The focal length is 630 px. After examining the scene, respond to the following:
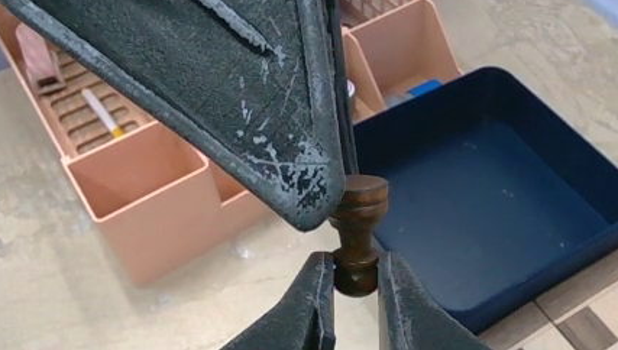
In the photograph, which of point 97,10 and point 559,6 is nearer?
point 97,10

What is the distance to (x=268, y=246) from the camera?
50.3 cm

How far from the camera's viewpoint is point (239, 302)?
47.3 cm

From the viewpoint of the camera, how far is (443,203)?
0.513 m

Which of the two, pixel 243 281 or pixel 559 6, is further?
pixel 559 6

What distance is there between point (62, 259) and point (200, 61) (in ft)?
1.435

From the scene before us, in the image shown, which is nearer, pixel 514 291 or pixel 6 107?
pixel 514 291

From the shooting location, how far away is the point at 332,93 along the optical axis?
4.83 inches

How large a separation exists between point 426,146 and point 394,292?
0.453 metres

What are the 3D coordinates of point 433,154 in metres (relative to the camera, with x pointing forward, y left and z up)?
(0.549, -0.110, 0.018)

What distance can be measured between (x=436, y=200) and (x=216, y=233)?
180mm

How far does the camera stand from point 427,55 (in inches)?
22.92

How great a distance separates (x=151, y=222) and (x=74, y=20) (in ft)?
1.110

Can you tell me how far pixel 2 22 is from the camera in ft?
1.992

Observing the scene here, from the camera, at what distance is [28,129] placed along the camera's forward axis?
0.613m

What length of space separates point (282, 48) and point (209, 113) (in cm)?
1.9

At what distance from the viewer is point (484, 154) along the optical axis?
54.3cm

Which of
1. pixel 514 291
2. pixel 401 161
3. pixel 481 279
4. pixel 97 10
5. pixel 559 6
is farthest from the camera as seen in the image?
pixel 559 6

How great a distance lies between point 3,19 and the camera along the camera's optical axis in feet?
2.000

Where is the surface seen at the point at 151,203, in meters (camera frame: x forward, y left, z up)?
(0.436, 0.106, -0.020)

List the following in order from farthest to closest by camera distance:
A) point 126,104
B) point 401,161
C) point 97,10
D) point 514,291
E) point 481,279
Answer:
point 126,104, point 401,161, point 481,279, point 514,291, point 97,10

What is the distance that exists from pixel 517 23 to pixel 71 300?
504 millimetres

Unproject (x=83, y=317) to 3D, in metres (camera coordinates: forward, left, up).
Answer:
(0.478, 0.167, -0.106)
